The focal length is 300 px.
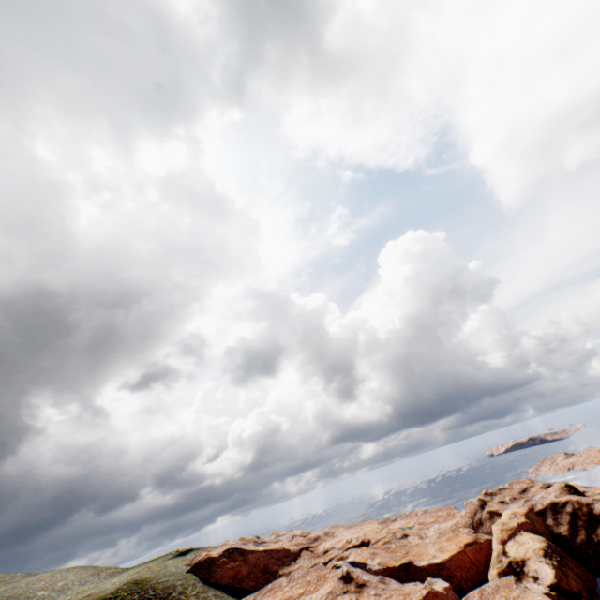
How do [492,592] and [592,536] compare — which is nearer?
[492,592]

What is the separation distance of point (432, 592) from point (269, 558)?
44.2 metres

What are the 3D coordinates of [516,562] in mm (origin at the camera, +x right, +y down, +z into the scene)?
(34147, 41555, 47406)

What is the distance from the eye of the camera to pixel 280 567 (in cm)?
6962

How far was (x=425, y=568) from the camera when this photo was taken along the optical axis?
172ft

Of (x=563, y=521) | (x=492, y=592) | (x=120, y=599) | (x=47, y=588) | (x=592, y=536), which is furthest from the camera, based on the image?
(x=47, y=588)

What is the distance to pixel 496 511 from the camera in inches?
2559

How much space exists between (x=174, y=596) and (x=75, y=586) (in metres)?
37.1

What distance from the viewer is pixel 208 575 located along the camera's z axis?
67.1 meters

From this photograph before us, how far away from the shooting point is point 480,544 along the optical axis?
177ft

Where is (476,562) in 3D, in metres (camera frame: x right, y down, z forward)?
(30.76, 45.77, 52.22)

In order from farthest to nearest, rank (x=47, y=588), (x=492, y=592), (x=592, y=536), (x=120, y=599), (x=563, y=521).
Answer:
(x=47, y=588), (x=120, y=599), (x=563, y=521), (x=592, y=536), (x=492, y=592)

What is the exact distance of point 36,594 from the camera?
70.0 meters

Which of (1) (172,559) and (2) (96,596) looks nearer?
(2) (96,596)

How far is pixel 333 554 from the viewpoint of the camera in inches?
2677

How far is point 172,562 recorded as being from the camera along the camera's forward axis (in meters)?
77.3

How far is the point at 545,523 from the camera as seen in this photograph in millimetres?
57500

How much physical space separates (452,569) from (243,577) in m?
44.5

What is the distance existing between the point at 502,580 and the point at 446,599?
803 centimetres

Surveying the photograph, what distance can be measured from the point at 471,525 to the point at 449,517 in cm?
1212

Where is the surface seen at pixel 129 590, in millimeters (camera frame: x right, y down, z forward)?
(-34528, 58878, 60875)

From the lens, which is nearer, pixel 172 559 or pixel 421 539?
pixel 421 539

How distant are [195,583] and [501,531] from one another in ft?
205
